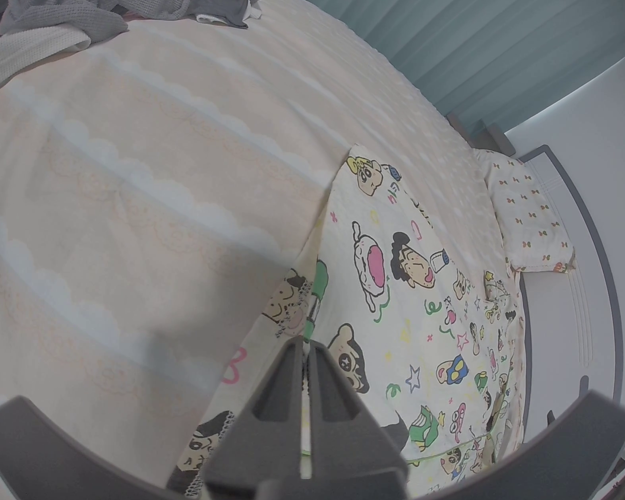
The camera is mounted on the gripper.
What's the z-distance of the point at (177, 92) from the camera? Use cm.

The camera is 11.3 cm from the point at (177, 92).

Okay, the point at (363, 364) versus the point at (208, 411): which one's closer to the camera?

The point at (208, 411) is the nearer one.

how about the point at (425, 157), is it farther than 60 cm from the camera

nope

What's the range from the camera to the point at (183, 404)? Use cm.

It's about 7.4 cm away.

